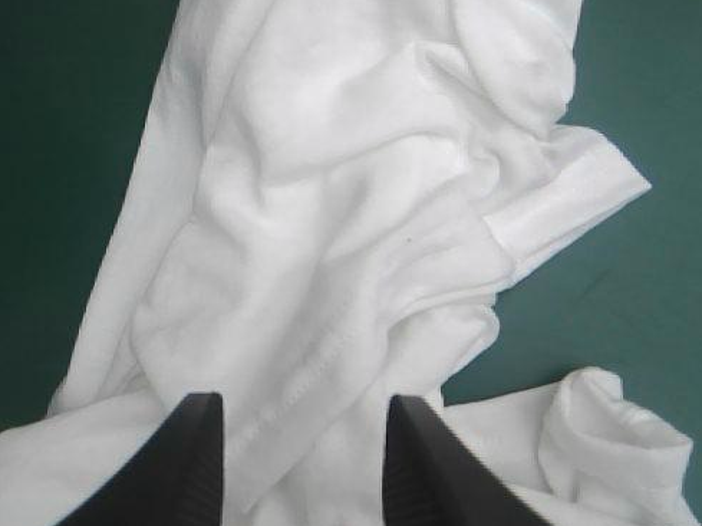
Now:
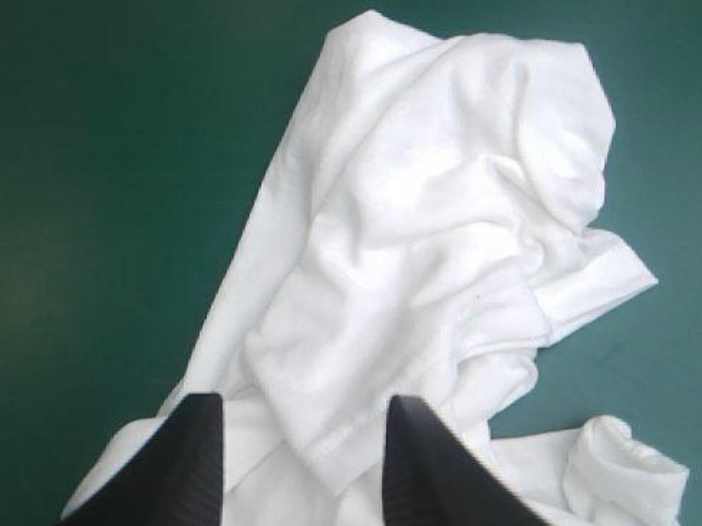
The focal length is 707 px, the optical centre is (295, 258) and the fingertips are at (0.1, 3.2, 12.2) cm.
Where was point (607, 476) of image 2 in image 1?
[593, 452]
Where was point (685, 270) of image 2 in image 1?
[687, 167]
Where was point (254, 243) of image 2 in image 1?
[145, 187]
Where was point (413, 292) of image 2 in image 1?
[331, 238]
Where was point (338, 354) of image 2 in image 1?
[241, 328]
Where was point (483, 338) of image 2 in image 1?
[422, 290]
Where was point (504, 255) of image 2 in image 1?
[447, 176]
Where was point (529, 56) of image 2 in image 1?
out of view
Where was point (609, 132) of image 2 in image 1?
out of view
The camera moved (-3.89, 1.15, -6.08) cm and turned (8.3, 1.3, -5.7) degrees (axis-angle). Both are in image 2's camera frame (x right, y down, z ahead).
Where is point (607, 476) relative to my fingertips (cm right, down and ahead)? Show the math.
Same point in image 1: (593, 452)
Lens distortion: small
Corrected for the turn = (593, 452) rotated by (-8.3, -1.3, 5.7) degrees = (563, 595)
Shift in y = 595 - 476 = 119 px
Pixels from centre = 595 - 258 = 337 px
Depth = (focal length * move down - pixels from centre * move ahead) / shift = (707 * 1.15 - 337 * (-6.08)) / 119 = (813.05 - (-2048.96)) / 119 = 2862.01 / 119 = 24.1 cm
Right of the camera = (x - centre x) * depth / focal length = (607 - 295) * 24.1 / 707 = 10.6 cm
Down from the camera = (y - centre y) * depth / focal length = (476 - 258) * 24.1 / 707 = 7.4 cm
From the fingertips = (right, down, depth) - fingertips = (10.6, 7.4, 24.1) - (0.1, 3.2, 12.2) = (10.5, 4.2, 11.9) cm
If I closed now, would that point be between the fingertips? no
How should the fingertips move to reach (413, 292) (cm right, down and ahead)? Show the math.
Same point in image 1: (331, 238)
Lens distortion: small
Corrected for the turn = (331, 238) rotated by (-8.3, -1.3, 5.7) degrees = (312, 344)
Shift in x = 312 - 413 = -101 px
Pixels from centre = 312 - 295 = 17 px
Depth = (focal length * move right - pixels from centre * move ahead) / shift = (707 * (-3.89) - 17 * (-6.08)) / (-101) = (-2750.23 - (-103.36)) / (-101) = -2646.87 / (-101) = 26.2 cm
Right of the camera = (x - centre x) * depth / focal length = (413 - 295) * 26.2 / 707 = 4.4 cm
Down from the camera = (y - centre y) * depth / focal length = (292 - 258) * 26.2 / 707 = 1.3 cm
From the fingertips = (right, down, depth) - fingertips = (4.4, 1.3, 26.2) - (0.1, 3.2, 12.2) = (4.3, -1.9, 14.0) cm
If I closed now, would that point be between the fingertips? no
